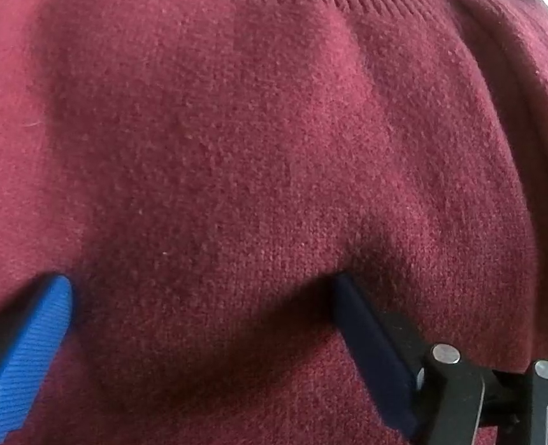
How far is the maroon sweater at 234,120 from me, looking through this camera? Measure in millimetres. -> 120 millimetres
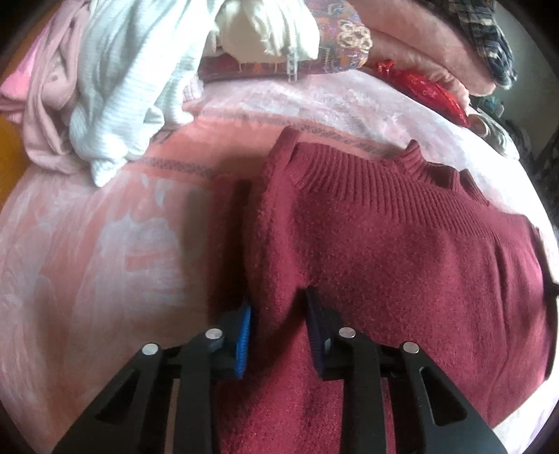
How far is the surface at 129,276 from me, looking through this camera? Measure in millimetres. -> 135 millimetres
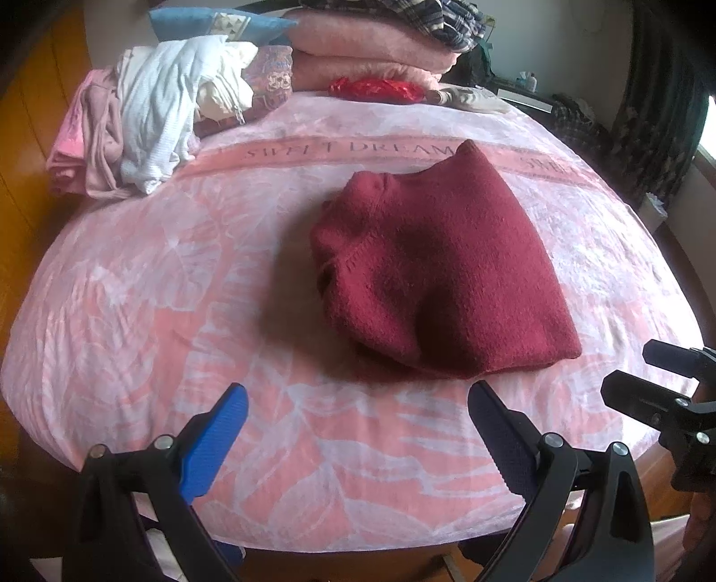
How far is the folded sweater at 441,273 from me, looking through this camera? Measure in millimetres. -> 211 millimetres
